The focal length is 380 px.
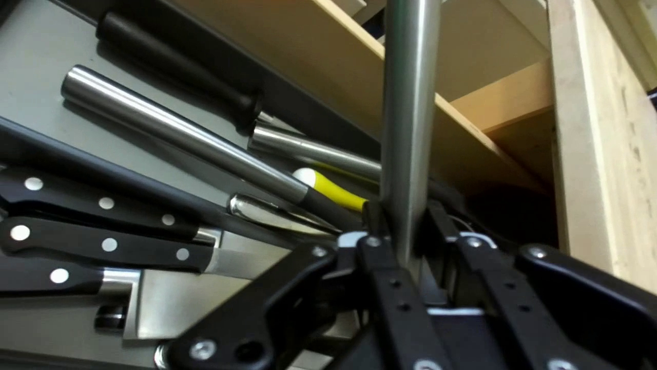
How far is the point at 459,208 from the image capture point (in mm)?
368

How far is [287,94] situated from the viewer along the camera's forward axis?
29.5cm

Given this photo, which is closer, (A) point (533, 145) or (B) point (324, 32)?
(B) point (324, 32)

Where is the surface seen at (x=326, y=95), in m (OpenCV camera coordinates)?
(-0.004, -0.077, 0.321)

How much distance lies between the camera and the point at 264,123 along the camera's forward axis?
0.288m

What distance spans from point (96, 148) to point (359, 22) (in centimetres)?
72.6

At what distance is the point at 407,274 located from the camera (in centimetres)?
10.2

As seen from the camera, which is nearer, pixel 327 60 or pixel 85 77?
pixel 85 77

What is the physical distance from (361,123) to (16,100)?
24.3 cm

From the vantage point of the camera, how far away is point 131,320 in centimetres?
19.7

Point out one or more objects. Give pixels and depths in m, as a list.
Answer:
- metal handle (410, 103): 0.139 m

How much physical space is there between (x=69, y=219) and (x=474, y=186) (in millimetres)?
365

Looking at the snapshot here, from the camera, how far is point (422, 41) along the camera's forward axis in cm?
13.3

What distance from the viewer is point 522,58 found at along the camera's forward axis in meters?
0.808

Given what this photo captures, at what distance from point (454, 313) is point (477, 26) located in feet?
2.533

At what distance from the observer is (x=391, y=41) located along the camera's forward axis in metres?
0.138

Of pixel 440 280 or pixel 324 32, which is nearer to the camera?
pixel 440 280

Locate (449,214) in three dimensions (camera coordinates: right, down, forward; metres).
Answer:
(0.117, 0.027, 0.371)
